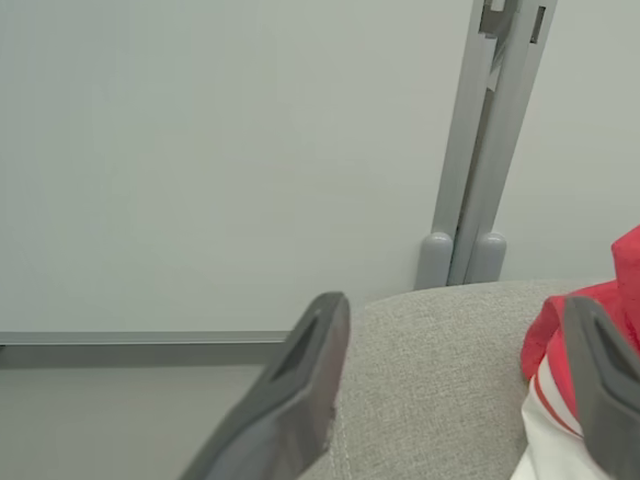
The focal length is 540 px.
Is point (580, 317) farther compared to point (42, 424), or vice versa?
point (42, 424)

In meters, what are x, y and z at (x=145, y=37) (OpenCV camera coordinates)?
(-0.150, -0.178, 0.519)

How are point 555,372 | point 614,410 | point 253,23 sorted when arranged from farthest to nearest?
point 253,23
point 555,372
point 614,410

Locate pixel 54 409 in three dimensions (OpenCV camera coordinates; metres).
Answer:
(-0.310, 0.202, 0.698)

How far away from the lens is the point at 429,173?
592 mm

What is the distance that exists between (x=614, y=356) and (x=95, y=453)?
2.203 feet

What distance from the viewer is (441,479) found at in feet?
0.781

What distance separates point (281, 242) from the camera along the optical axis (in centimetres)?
63.5

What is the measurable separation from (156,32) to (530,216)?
0.438m

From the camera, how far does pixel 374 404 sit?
11.34 inches

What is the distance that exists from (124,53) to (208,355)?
0.409m

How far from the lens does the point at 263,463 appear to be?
0.246 feet

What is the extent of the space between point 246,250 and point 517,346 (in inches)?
15.63

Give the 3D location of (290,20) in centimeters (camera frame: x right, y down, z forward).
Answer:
(-2.4, -19.9, 51.0)

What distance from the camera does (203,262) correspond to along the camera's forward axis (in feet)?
2.127

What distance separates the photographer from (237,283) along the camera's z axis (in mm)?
665

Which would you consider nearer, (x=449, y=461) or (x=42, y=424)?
(x=449, y=461)

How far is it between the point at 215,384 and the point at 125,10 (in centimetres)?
44.4

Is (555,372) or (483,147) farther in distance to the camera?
(483,147)

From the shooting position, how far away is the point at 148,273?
0.655 metres

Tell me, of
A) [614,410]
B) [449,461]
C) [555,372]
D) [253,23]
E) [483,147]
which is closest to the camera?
[614,410]

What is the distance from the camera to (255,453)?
7.6 centimetres

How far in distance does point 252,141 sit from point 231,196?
0.067m
